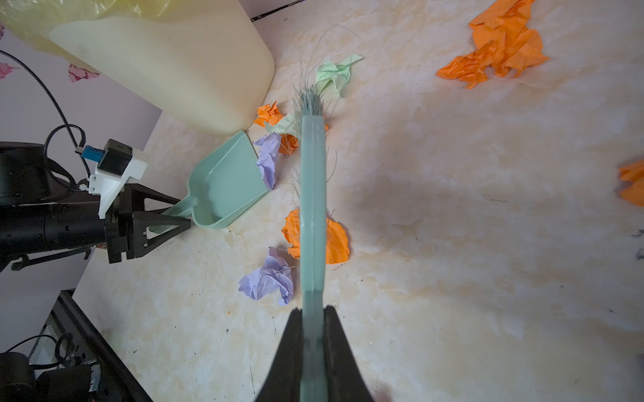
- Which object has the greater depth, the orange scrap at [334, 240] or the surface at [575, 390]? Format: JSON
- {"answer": "orange scrap at [334, 240]"}
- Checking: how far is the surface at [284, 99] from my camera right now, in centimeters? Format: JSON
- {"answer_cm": 39.5}
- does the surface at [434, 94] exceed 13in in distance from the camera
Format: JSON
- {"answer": false}
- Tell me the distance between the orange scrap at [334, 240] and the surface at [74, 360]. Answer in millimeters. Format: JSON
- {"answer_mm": 515}
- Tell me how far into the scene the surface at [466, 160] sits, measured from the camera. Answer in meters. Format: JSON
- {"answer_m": 0.225}
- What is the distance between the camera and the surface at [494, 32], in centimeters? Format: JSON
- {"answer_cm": 23.5}
